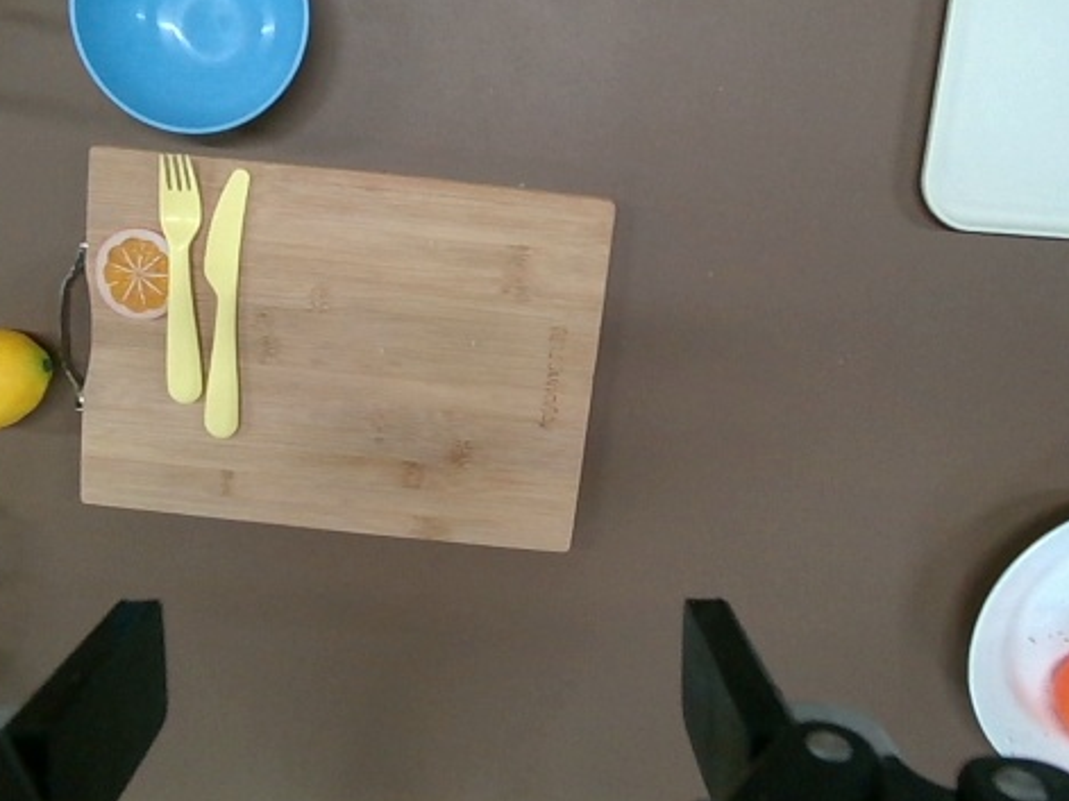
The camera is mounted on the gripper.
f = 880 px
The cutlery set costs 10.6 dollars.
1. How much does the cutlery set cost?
10.6 dollars
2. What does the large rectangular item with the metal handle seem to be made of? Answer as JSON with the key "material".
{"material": "wood"}
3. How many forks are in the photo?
One
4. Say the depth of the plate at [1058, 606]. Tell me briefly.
Somewhere near 61.2 cm.
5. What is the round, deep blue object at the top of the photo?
A bowl
